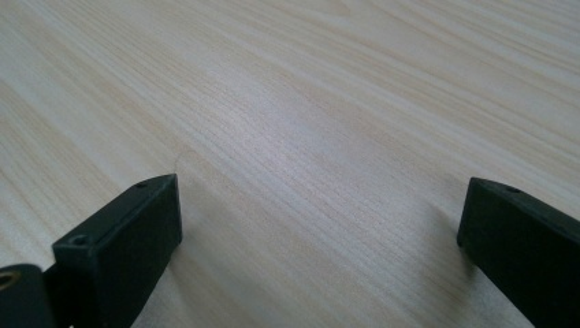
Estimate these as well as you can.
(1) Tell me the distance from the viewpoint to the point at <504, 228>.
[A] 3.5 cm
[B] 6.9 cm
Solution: B
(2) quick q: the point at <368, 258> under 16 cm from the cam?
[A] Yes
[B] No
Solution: A
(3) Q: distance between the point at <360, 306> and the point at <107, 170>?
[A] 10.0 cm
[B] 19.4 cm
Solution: A
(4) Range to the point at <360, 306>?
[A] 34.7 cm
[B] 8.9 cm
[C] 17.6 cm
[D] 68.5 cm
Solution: B
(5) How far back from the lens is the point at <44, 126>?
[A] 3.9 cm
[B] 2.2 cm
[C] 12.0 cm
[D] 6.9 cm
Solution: C
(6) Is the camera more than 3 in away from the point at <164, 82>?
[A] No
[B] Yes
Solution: B
